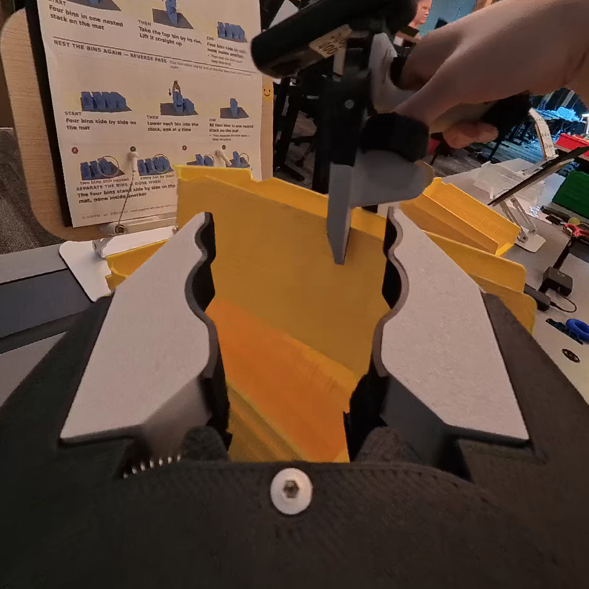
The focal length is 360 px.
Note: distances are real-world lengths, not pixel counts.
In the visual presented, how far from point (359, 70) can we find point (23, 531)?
0.24 m

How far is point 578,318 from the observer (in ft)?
3.09

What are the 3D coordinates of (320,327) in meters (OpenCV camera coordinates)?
(0.019, 0.020, 0.265)

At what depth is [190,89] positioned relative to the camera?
42.8 cm

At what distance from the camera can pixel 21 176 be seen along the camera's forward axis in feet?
6.08

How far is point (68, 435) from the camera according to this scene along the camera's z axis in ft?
0.22

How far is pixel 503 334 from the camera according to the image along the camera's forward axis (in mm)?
80

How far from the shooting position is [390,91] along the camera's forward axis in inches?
8.82

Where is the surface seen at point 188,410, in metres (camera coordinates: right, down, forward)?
(-0.020, 0.021, 0.074)

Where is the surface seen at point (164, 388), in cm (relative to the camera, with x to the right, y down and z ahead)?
(-2.5, 1.7, 7.2)

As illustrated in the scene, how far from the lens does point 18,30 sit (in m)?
0.30

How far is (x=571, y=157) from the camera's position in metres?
1.03

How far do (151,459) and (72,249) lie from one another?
595 mm

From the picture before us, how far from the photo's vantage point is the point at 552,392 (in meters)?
0.07
